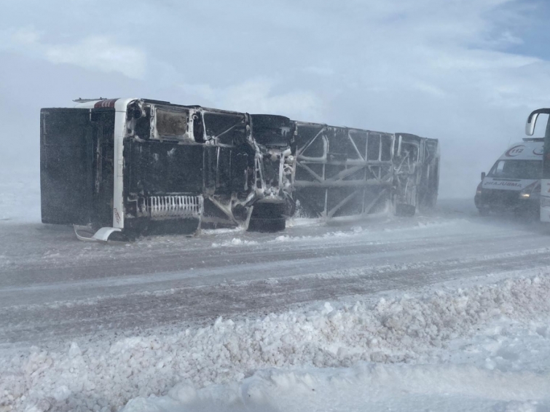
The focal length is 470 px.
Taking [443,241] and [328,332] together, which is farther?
[443,241]

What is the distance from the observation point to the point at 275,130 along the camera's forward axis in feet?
33.3

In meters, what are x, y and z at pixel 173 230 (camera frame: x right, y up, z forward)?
(-1.92, -0.46, 8.88)

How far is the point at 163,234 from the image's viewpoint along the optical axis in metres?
8.79

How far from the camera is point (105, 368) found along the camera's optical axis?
3426 millimetres

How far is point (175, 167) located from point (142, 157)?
668 millimetres

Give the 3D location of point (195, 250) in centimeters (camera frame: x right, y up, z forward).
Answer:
(-136, -75, 809)

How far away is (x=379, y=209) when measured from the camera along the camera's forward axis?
43.8 feet

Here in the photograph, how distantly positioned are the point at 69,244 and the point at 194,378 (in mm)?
5584

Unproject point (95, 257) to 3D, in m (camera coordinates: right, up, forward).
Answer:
(-2.74, -0.79, 7.22)

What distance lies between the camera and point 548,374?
12.4ft

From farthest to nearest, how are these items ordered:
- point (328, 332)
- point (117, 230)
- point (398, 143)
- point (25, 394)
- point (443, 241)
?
point (398, 143), point (443, 241), point (117, 230), point (328, 332), point (25, 394)

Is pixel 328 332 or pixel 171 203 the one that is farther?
pixel 171 203

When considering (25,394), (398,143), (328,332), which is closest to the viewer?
(25,394)

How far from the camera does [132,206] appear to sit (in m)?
8.27

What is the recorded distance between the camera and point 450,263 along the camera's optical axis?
7.74 metres

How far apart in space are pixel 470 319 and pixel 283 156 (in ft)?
20.3

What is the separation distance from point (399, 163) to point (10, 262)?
409 inches

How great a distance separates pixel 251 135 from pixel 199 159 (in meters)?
1.44

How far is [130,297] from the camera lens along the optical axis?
5.29m

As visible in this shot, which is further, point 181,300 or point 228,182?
point 228,182

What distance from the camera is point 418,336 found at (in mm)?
4546

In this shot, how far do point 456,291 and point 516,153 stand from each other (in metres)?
11.6
